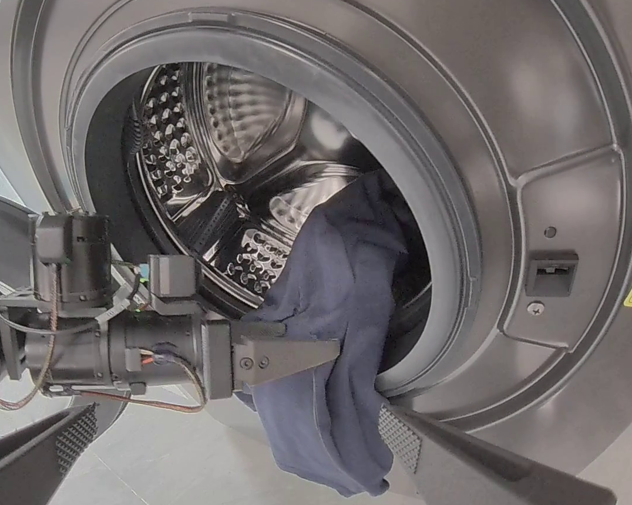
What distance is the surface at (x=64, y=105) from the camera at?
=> 160 millimeters.
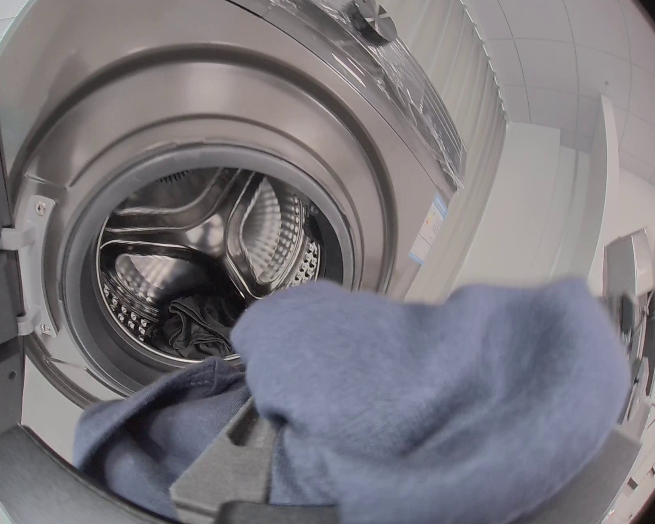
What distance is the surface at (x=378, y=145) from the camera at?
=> 200 millimeters.
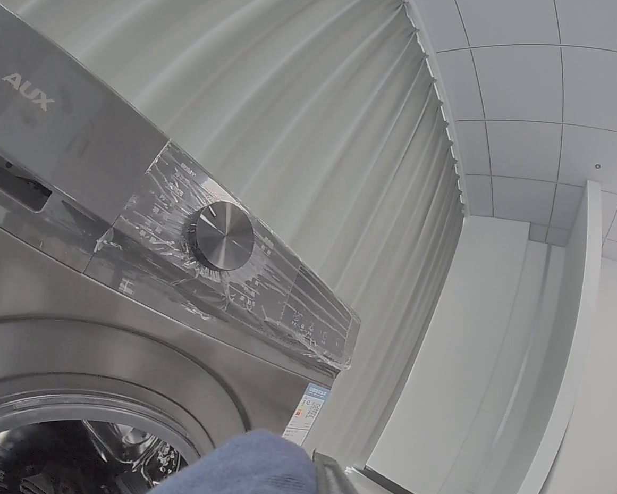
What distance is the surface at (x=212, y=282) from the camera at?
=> 224 millimeters.
